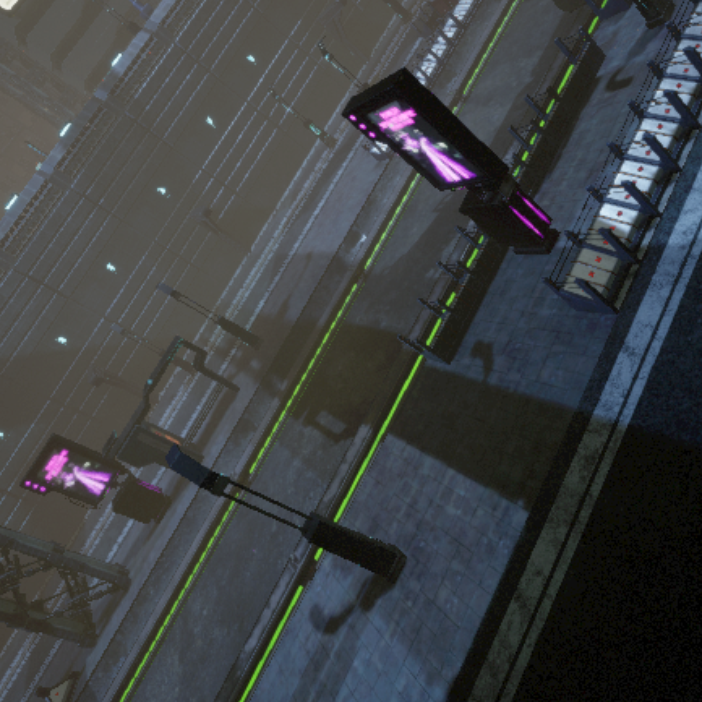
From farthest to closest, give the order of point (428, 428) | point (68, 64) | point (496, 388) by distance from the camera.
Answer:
point (68, 64) → point (428, 428) → point (496, 388)

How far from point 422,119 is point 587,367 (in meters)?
6.18

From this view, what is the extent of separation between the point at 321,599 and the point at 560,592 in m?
6.44

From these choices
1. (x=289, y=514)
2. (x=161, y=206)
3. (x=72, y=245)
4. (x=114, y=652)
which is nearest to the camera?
(x=289, y=514)

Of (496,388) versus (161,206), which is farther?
(161,206)

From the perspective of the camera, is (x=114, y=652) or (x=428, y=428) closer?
(x=428, y=428)

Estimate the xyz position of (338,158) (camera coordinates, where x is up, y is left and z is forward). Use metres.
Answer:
(12.29, 0.82, 31.45)

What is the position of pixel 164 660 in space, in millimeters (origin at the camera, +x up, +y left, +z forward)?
(-11217, 6935, 20467)

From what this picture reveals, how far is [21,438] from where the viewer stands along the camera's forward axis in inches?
1280

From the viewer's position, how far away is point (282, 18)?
3519 centimetres

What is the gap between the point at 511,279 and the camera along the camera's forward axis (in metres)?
13.9

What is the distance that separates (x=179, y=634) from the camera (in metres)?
20.6

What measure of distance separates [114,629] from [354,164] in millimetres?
24820

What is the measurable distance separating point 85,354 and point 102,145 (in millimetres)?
13552

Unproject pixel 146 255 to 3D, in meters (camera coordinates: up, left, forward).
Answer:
(6.54, 13.74, 33.59)

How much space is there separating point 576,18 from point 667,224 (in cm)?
1230

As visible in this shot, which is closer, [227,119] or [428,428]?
[428,428]

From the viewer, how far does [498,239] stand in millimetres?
13821

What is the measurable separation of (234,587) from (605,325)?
15.2 meters

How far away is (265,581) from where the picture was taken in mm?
17976

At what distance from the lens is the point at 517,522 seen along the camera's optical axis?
1063cm

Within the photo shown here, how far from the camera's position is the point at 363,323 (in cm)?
2113

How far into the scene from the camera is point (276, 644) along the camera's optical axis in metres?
15.8
